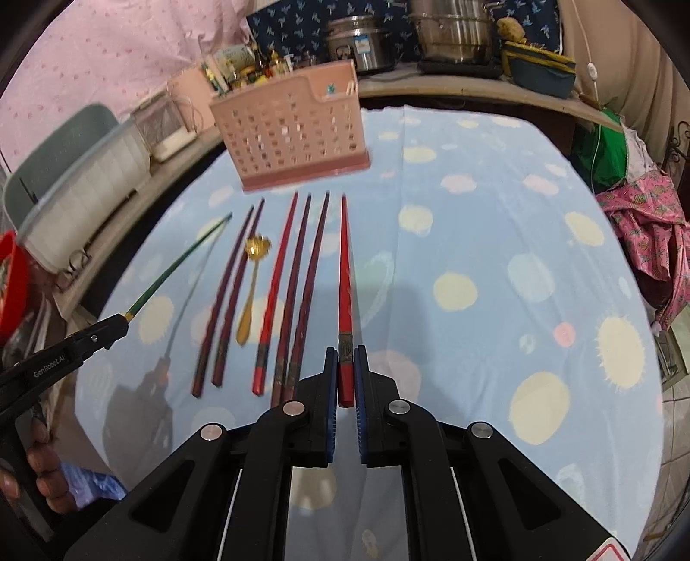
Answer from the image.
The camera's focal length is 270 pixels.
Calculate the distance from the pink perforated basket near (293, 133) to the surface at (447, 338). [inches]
roughly 11.2 inches
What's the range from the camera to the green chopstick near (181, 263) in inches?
roughly 11.5 inches
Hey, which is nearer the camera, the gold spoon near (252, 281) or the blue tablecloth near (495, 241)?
the blue tablecloth
